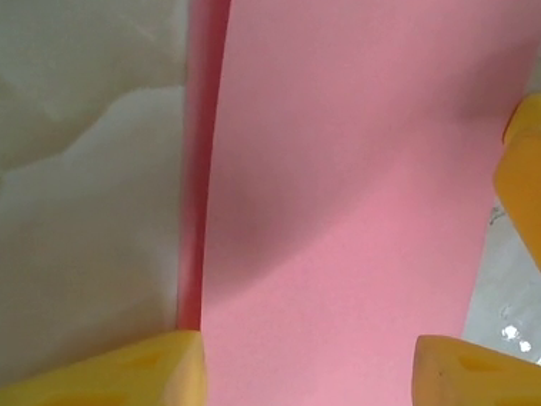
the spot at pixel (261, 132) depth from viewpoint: 90 mm.
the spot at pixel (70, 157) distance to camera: 73 mm.
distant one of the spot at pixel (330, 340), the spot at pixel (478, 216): The spot at pixel (478, 216).
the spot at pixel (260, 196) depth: 96 mm.
